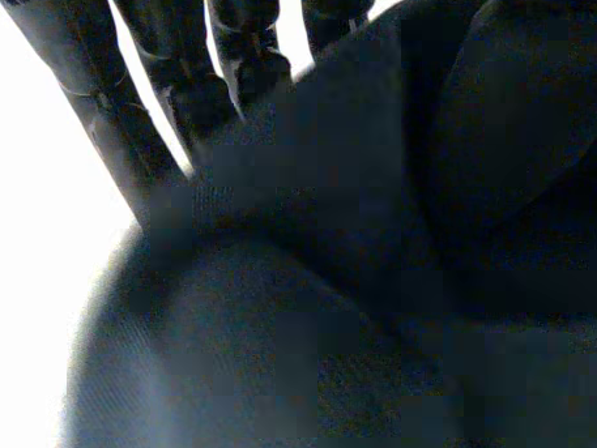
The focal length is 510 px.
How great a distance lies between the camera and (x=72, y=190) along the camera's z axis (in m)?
0.584

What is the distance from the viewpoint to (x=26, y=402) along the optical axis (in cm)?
56.5

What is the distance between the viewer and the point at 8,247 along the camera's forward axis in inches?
22.20

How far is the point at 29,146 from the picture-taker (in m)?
0.572

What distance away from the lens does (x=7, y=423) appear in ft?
1.835

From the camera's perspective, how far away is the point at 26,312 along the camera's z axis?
568mm

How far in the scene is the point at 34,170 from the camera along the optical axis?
1.882 feet
